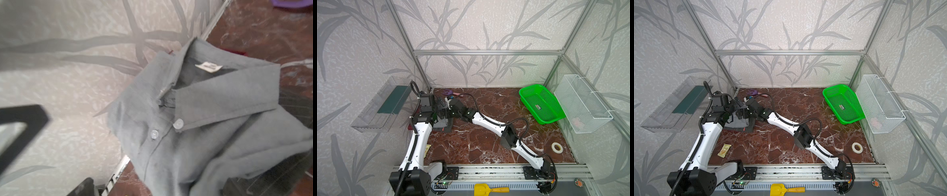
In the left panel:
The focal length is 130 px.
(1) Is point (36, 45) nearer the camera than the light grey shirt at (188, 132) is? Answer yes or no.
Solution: no
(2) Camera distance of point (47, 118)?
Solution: Its depth is about 10.1 centimeters.
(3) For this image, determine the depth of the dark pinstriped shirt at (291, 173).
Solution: I'd estimate 12.2 centimeters.
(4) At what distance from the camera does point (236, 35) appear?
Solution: The camera is 30.7 centimeters from point (236, 35).
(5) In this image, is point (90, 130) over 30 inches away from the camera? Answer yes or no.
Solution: no
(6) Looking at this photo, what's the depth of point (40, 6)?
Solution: Approximately 24.1 centimeters.
